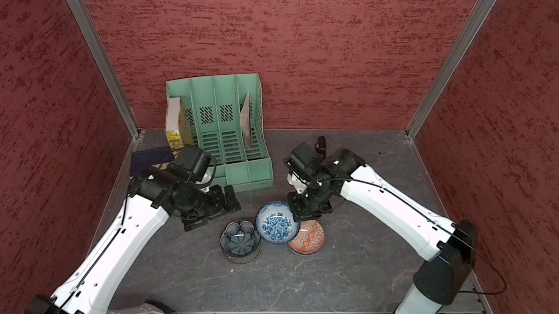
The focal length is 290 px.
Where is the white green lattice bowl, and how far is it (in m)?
(244, 261), 0.809 m
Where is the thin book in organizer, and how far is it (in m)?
(247, 125), 1.125 m
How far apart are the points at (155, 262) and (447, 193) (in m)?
1.03
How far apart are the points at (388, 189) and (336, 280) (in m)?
0.47
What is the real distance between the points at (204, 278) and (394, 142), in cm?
90.2
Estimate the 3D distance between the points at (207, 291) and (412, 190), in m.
0.79
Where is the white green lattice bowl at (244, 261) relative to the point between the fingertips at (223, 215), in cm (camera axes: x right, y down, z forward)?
4.8, 14.4, 7.7
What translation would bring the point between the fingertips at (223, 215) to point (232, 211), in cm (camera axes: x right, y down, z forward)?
3.3, -2.8, -9.6
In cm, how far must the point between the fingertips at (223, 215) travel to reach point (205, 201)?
13.0
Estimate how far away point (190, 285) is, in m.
0.84
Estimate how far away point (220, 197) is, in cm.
64.1
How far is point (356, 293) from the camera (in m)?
0.83
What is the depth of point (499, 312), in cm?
82.1
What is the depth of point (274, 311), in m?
0.80
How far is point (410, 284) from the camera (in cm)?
84.6
